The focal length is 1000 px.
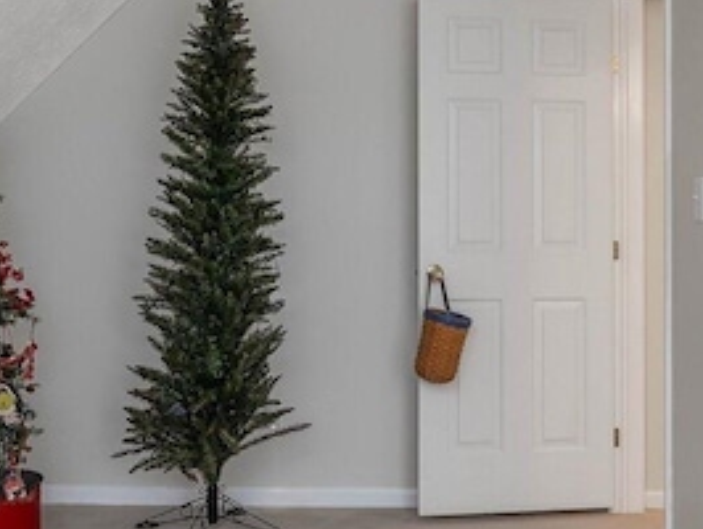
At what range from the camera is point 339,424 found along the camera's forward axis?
13.9ft

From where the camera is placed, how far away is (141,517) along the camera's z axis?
407 cm

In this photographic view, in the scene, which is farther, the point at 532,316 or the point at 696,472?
the point at 532,316

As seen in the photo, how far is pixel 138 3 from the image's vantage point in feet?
14.1

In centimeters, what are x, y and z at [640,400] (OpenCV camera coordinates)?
(119, 56, 412)

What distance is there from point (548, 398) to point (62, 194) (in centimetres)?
222

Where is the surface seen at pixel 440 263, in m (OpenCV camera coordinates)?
(0.36, 0.00, 4.04)

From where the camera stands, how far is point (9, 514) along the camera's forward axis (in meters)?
3.30

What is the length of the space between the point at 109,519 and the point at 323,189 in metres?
1.62

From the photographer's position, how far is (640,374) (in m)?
4.12

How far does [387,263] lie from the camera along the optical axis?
4.26 m

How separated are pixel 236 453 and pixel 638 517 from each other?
1.63 metres

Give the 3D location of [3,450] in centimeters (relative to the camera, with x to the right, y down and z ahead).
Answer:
(-120, 64, 341)

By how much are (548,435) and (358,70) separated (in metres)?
1.71

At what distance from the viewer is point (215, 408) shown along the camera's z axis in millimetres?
3693

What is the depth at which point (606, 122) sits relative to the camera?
4082 millimetres

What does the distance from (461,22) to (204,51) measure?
105 cm

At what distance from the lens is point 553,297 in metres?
4.07

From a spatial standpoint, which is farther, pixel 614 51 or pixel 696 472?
pixel 614 51

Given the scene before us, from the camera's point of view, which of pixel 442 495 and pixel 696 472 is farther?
pixel 442 495

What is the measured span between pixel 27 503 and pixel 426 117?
6.85ft
